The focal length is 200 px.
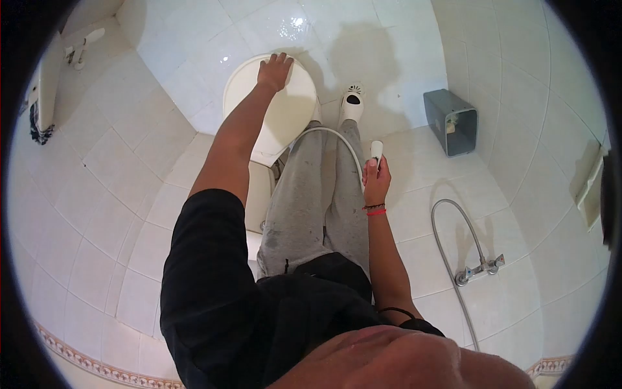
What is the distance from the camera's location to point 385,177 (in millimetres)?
484

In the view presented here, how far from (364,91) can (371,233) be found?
87.3 cm

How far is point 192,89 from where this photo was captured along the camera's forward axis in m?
0.981

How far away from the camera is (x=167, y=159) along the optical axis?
0.907m

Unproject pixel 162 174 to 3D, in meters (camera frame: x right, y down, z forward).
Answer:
(-0.816, -0.132, 0.855)

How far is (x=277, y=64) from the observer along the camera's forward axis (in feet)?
1.612

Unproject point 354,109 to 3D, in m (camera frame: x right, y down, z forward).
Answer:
(0.238, -0.505, 1.025)

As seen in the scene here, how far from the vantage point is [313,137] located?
0.950m

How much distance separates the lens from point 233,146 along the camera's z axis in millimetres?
317

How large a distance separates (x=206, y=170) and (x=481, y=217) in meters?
0.993

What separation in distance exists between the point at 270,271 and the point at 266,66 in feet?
1.939

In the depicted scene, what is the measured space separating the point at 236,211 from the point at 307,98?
0.563 metres

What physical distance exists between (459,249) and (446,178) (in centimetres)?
40.0

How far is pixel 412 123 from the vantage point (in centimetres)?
106.5

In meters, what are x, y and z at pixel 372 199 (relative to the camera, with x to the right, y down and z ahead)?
(0.151, 0.001, 0.490)

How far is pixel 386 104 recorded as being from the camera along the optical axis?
1031 millimetres

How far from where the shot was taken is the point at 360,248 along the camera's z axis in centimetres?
58.4

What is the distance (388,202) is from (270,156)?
595 mm
